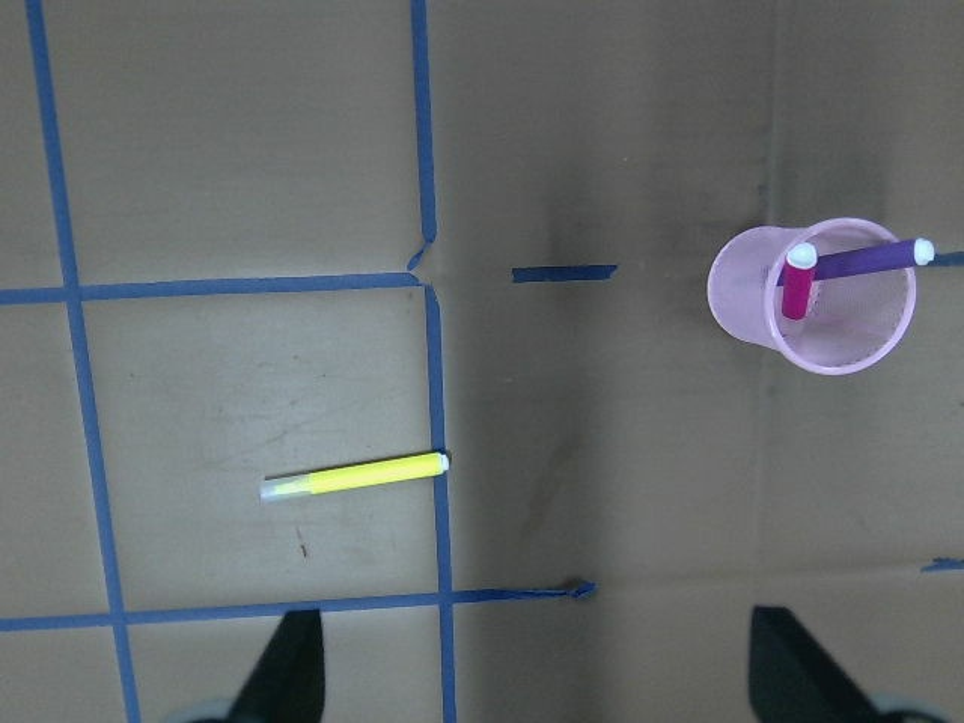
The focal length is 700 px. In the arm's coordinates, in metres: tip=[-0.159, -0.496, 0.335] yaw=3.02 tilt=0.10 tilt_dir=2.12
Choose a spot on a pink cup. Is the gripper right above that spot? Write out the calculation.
Pink cup: pixel (821, 309)
Where the gripper would land: (473, 359)
Gap right in the image ≈ 0.244 m
Gap up in the image ≈ 0.032 m
Image right, in the arm's axes = (cos(yaw), sin(yaw)) = (cos(3.02), sin(3.02)) = (-0.993, 0.121)
Image up, in the arm's axes = (-sin(yaw), cos(yaw)) = (-0.121, -0.993)
Move = gap right · image right + gap up · image up = 0.244 · (-0.993, 0.121) + 0.032 · (-0.121, -0.993) = (-0.246, -0.002) m
New position = tip + move = (-0.159, -0.496) + (-0.246, -0.002) = (-0.405, -0.498) m
Length of the move = √((-0.246)² + (-0.002)²) = 0.246 m
Lined up (within 0.02 m)? 0.246 ≥ 0.02, so no
